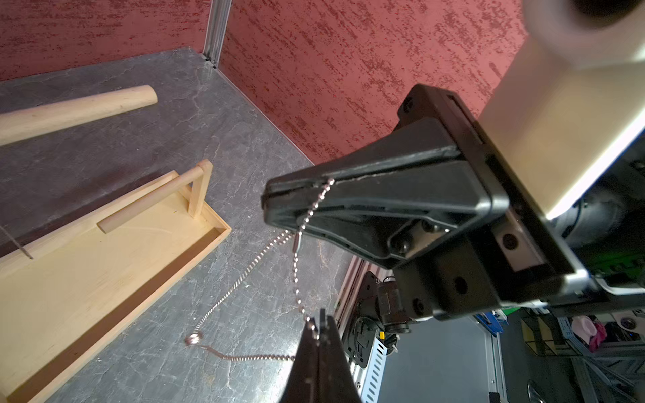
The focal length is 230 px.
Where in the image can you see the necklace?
(296, 280)

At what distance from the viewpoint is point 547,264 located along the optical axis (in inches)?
3.14

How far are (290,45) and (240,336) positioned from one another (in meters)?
0.642

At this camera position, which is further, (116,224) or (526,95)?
(116,224)

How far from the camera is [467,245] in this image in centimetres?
9.6

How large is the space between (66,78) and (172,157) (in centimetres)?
22.3

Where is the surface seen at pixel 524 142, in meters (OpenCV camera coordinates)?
(0.079, -0.021, 0.087)

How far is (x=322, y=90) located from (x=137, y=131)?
1.447 feet

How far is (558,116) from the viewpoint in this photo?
7.3cm

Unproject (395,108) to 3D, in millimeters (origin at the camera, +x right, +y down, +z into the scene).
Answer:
(191, -216, 570)

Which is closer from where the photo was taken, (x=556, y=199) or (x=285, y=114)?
(x=556, y=199)

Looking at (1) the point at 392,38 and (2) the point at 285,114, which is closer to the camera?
(1) the point at 392,38

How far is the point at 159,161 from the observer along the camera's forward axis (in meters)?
0.456

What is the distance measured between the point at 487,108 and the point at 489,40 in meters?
0.481

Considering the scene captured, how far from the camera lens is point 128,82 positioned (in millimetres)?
495

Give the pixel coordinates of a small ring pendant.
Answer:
[194,338]

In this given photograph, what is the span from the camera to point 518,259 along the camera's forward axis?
86 millimetres

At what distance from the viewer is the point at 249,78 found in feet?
2.325

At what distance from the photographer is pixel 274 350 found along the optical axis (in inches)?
16.18
